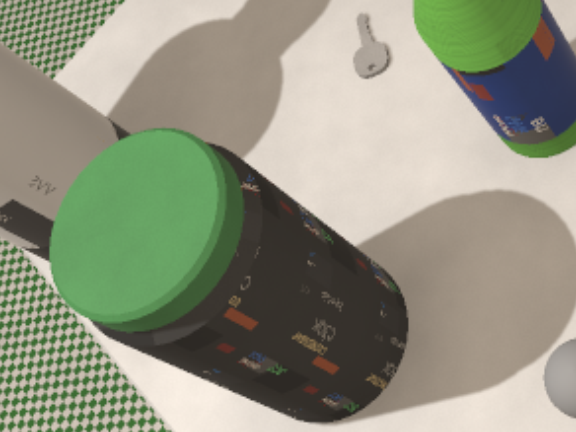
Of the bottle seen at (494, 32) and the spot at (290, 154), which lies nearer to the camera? The bottle seen at (494, 32)
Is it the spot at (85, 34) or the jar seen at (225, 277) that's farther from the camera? The spot at (85, 34)
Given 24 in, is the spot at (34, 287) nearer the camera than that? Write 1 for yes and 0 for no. 0
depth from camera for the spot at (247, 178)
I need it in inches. 15.7 in
